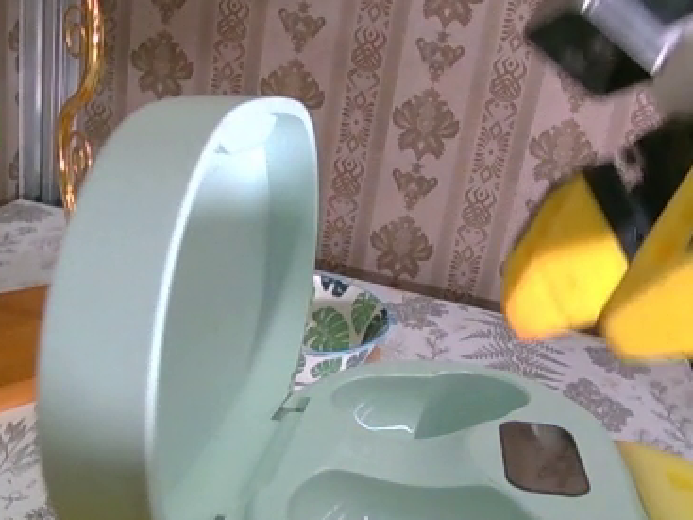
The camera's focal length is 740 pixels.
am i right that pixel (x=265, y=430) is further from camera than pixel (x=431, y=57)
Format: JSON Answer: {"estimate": false}
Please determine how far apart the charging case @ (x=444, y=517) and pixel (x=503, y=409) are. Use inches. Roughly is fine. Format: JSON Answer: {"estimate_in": 1}
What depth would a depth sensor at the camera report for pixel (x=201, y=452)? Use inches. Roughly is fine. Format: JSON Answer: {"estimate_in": 3}
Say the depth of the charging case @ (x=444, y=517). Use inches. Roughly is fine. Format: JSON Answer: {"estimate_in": 3}
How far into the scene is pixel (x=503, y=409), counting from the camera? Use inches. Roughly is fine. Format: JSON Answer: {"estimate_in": 4}
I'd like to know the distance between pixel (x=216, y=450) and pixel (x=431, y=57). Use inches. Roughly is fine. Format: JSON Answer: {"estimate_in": 27}
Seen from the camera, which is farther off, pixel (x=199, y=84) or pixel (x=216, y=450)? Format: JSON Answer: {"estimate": "pixel (x=199, y=84)"}
